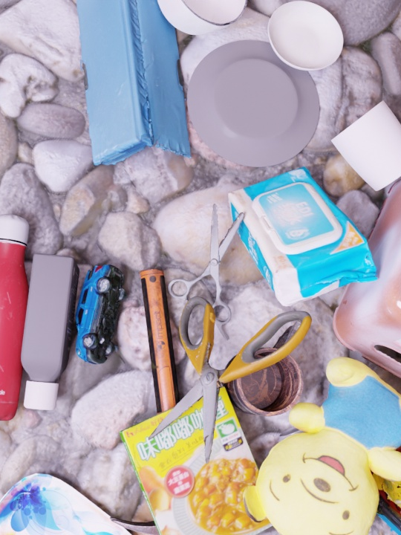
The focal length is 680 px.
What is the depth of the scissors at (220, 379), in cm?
74.6
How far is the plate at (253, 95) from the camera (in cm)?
89.7
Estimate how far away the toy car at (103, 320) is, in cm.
81.8
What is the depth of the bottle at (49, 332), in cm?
79.3
